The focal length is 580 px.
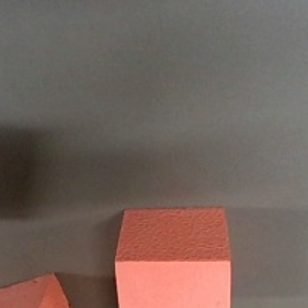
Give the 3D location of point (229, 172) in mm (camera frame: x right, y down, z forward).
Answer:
(44, 11, 337)

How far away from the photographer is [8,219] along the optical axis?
356mm

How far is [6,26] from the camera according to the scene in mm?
310

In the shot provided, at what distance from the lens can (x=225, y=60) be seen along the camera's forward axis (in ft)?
1.02

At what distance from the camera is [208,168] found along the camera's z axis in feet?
1.10

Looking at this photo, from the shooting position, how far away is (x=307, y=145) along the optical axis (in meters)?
0.33

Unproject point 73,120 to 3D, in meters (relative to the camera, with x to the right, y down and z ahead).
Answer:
(-0.046, -0.019, 0.329)

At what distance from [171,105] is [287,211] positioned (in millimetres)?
96

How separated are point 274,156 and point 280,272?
80 mm

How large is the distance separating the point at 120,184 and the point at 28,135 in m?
0.06

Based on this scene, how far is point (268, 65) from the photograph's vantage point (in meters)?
0.31

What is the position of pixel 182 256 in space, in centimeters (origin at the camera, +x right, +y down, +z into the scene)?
(1.5, 5.3, 29.8)

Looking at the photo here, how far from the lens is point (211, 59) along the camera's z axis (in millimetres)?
312

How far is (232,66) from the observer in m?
0.31

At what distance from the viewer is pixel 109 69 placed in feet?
1.04
